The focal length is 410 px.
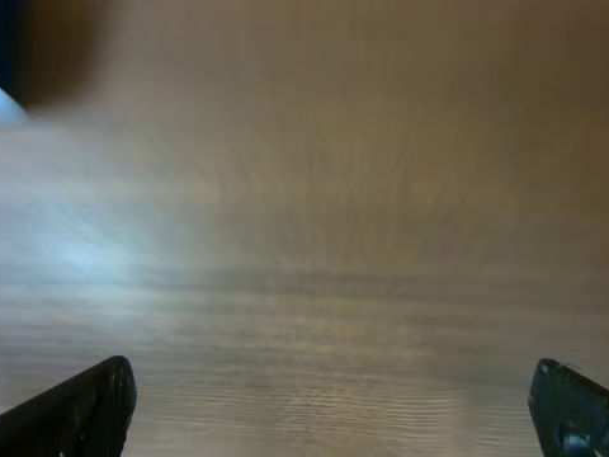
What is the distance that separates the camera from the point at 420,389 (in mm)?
217

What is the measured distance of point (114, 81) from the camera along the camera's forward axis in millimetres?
274

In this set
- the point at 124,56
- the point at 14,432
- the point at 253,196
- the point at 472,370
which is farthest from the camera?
the point at 124,56

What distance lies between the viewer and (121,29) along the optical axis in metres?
0.280

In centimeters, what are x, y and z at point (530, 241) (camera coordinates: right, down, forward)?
(12.7, 0.8, 22.2)

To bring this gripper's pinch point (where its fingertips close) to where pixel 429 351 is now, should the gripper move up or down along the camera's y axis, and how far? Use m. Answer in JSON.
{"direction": "down", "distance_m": 0.032}

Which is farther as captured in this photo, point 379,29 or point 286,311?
point 379,29

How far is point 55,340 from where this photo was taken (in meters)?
0.248

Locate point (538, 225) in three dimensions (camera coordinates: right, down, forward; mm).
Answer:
(133, -2, 223)

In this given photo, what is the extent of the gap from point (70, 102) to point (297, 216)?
16.9cm

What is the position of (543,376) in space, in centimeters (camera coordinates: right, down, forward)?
(5.3, 3.3, 8.7)

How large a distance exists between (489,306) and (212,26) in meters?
0.244

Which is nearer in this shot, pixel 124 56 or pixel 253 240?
pixel 253 240

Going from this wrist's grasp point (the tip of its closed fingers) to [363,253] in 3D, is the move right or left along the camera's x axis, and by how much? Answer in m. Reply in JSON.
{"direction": "right", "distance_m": 0.028}

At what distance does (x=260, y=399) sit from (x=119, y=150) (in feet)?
0.568

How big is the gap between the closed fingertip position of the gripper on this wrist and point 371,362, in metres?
0.137

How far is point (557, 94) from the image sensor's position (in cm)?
23.5

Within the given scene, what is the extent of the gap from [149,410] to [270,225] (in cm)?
12.3

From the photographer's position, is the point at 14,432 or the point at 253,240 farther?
the point at 253,240

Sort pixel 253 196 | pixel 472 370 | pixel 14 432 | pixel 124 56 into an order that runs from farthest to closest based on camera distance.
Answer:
pixel 124 56, pixel 253 196, pixel 472 370, pixel 14 432

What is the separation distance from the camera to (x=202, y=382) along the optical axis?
0.763ft

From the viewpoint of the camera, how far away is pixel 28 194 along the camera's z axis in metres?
0.267

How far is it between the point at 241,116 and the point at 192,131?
0.032 metres

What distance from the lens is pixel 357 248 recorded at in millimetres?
235

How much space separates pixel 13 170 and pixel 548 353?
0.337m

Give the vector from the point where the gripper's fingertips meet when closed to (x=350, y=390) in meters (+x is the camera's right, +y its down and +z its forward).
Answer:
(0.019, 0.053, 0.127)

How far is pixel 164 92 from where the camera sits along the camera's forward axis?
10.55 inches
